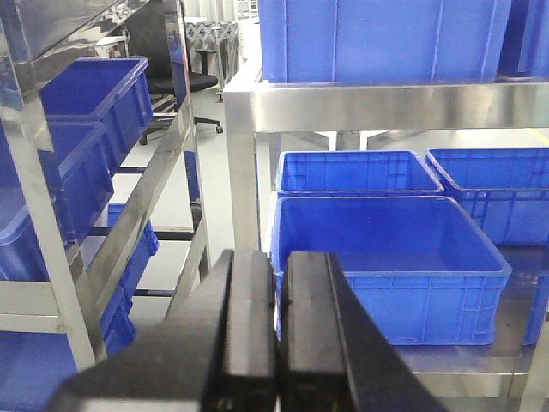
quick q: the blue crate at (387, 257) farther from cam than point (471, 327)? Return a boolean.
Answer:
True
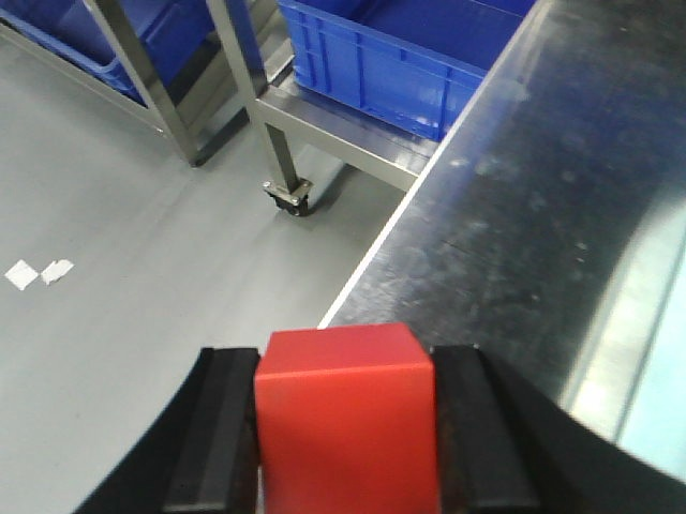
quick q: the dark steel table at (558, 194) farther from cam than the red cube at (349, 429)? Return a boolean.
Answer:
True
